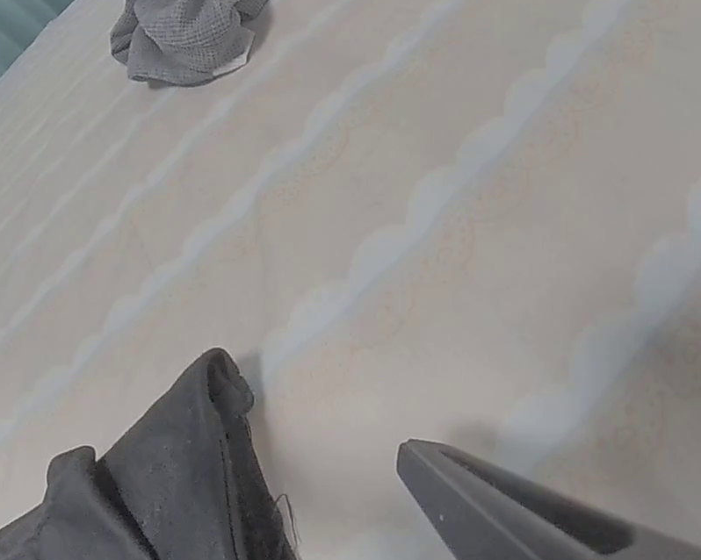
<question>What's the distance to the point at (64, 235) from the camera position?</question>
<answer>I'd say 26.9 cm.</answer>
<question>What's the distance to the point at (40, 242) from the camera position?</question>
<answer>I'd say 28.0 cm.</answer>
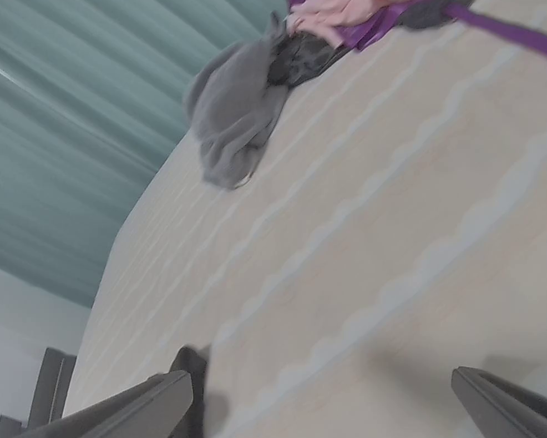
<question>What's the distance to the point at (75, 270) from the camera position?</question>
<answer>I'd say 212.0 cm.</answer>
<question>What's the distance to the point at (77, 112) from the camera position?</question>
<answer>I'd say 142.7 cm.</answer>
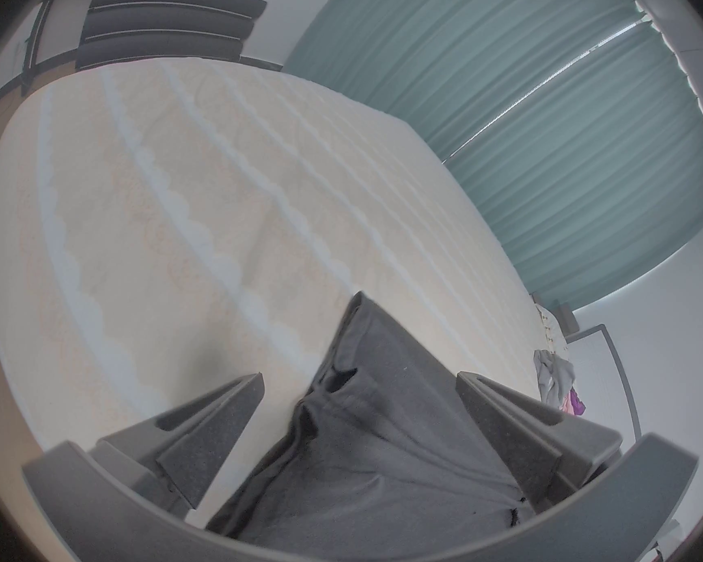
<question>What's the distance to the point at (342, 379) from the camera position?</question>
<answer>I'd say 13.5 cm.</answer>
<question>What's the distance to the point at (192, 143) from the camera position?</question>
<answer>I'd say 13.1 cm.</answer>
